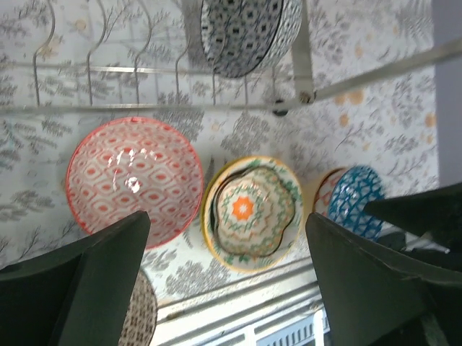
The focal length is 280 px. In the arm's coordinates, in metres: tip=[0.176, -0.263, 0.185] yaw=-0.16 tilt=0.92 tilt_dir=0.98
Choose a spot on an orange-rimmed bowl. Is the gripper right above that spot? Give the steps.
Orange-rimmed bowl: pixel (135, 163)
Spot straight below the gripper: (153, 184)
Gap right in the picture ≈ -0.017 m
Gap up in the picture ≈ 0.023 m
Picture right, in the arm's axes = (cos(yaw), sin(yaw)) = (cos(-0.16), sin(-0.16)) = (0.987, -0.159)
Picture up, in the arm's axes = (-sin(yaw), cos(yaw)) = (0.159, 0.987)
Move = gap right · picture right + gap up · picture up = -0.017 · (0.987, -0.159) + 0.023 · (0.159, 0.987) = (-0.013, 0.025) m
Goal = tip + move = (0.176, -0.263) + (-0.013, 0.025) = (0.163, -0.238) m
Distance to move = √((-0.013)² + 0.025²) = 0.028 m
Lined up (within 0.02 m)? 0.028 ≥ 0.02, so no
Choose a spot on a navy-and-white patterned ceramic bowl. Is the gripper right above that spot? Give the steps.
Navy-and-white patterned ceramic bowl: pixel (247, 35)
Spot straight below the gripper: (153, 184)
Gap right in the picture ≈ 0.089 m
Gap up in the picture ≈ 0.155 m
Picture right, in the arm's axes = (cos(yaw), sin(yaw)) = (cos(-0.16), sin(-0.16)) = (0.987, -0.159)
Picture up, in the arm's axes = (-sin(yaw), cos(yaw)) = (0.159, 0.987)
Move = gap right · picture right + gap up · picture up = 0.089 · (0.987, -0.159) + 0.155 · (0.159, 0.987) = (0.112, 0.139) m
Goal = tip + move = (0.176, -0.263) + (0.112, 0.139) = (0.288, -0.124) m
Distance to move = √(0.112² + 0.139²) = 0.179 m
Lined up (within 0.02 m)? 0.179 ≥ 0.02, so no
